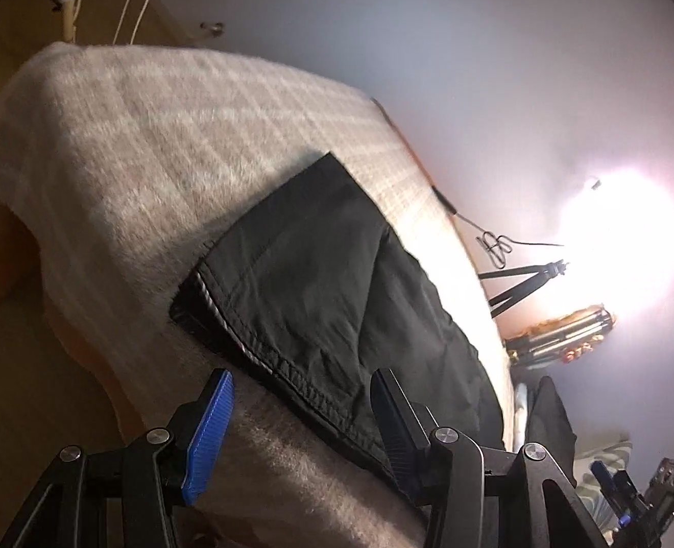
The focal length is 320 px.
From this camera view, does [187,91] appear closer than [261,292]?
No

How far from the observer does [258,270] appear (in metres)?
0.142

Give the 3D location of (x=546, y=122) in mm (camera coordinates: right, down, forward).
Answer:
(422, -302, 466)

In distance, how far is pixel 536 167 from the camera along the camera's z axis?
51.3 centimetres

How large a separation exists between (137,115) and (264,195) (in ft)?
0.289

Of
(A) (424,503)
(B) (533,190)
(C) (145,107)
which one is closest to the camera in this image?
(A) (424,503)

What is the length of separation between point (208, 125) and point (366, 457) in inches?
8.24

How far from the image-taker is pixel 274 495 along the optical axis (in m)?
0.117

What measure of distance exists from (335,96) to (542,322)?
2.152 ft

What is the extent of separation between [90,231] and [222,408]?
89 millimetres

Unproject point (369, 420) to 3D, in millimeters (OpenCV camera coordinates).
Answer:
(19, 79, 158)

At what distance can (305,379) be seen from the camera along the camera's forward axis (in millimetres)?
135

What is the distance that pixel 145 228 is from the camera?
0.110 meters

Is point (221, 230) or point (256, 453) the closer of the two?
point (256, 453)

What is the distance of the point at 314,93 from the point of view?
0.312 metres

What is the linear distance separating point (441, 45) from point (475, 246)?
42.8 cm

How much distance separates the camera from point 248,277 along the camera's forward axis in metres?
0.135

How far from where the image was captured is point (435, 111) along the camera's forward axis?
0.559 metres

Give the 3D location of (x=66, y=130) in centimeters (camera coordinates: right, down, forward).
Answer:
(-12.2, -7.0, 9.3)

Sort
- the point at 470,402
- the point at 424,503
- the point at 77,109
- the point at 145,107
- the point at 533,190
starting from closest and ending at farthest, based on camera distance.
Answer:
1. the point at 424,503
2. the point at 77,109
3. the point at 145,107
4. the point at 470,402
5. the point at 533,190

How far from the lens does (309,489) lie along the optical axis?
0.120 metres

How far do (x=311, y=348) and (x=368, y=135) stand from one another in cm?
32.8

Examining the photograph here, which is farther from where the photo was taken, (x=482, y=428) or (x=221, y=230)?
(x=482, y=428)
